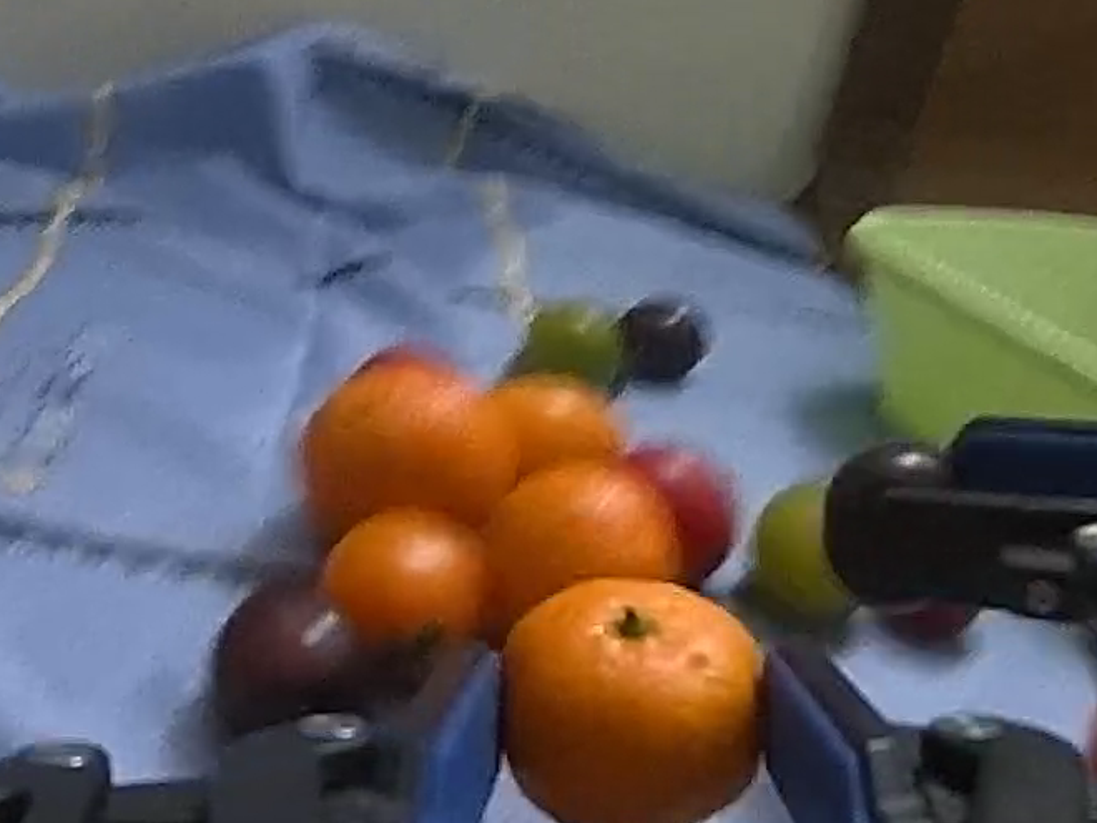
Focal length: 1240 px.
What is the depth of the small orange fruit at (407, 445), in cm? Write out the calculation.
Actual span ≈ 4.0 cm
Opposite edges: (299, 455), (516, 437)
Span in the image = √((516 − 299)² + (455 − 437)²) = 218 px
Depth = focal length × actual span ÷ span in the image = 1240 × 4.0 ÷ 218 = 22.8 cm
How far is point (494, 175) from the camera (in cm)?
46.0
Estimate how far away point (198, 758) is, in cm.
17.5
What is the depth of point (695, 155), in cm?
50.9
